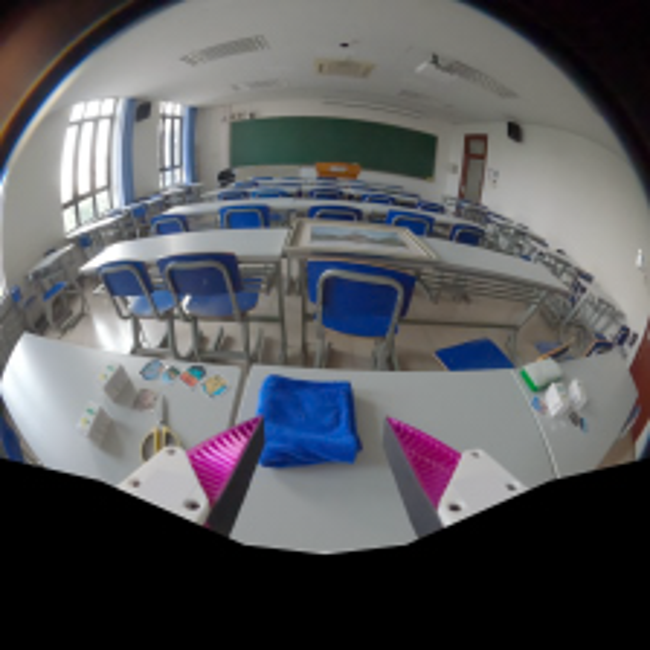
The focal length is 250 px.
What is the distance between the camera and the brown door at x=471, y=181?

approx. 198.8 in

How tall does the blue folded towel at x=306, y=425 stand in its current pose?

approx. 1.8 in

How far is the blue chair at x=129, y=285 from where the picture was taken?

approx. 36.5 in

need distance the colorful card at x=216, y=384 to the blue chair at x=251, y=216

approx. 63.7 in

